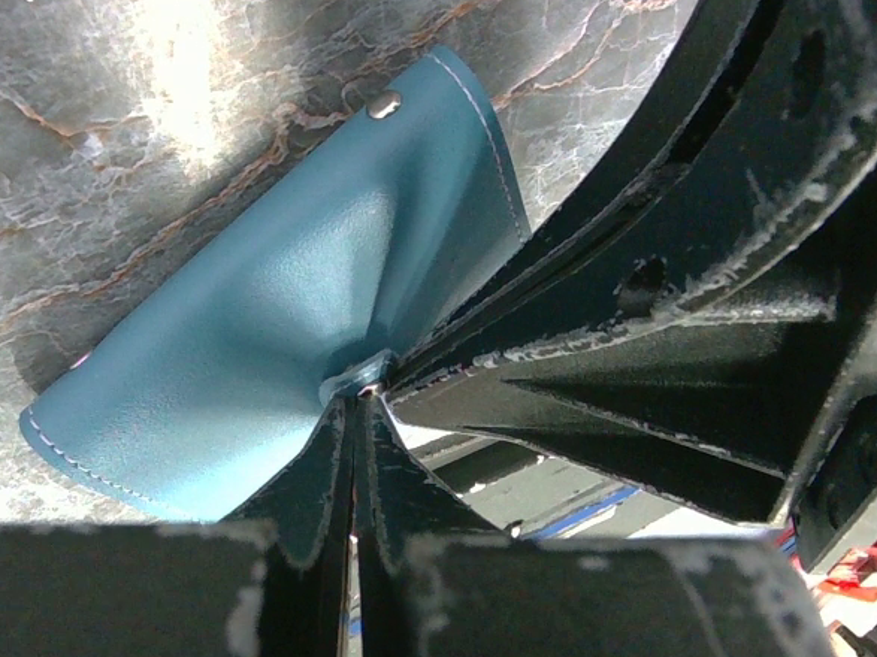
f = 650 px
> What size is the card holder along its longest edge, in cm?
10.4
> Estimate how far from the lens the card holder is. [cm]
12.8
